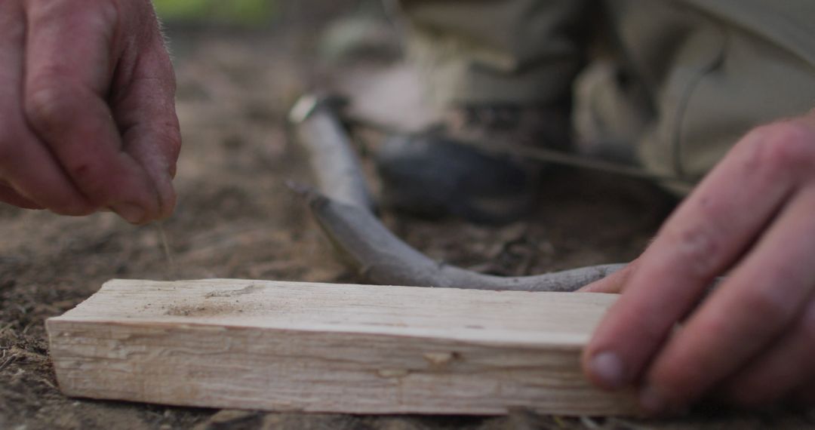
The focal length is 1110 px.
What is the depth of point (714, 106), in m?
0.56
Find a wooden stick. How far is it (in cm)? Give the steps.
Position in the image: (332, 349)
Edge pixels: (50, 341), (629, 394)
Apparent size = sqrt((629 - 50)^2 + (394 - 341)^2) = 581 px
Real size: about 19.8 cm
Depth = focal length * real size / apparent size = 1110 * 19.8 / 581 = 37.8 cm
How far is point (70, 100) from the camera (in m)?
0.36
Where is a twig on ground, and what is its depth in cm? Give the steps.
Position in the image: (373, 235)
Edge pixels: (292, 121), (576, 289)
Apparent size = sqrt((576 - 292)^2 + (289 - 121)^2) = 330 px
Real size: about 14.6 cm
Depth = focal length * real size / apparent size = 1110 * 14.6 / 330 = 49.1 cm
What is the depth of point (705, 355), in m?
0.33
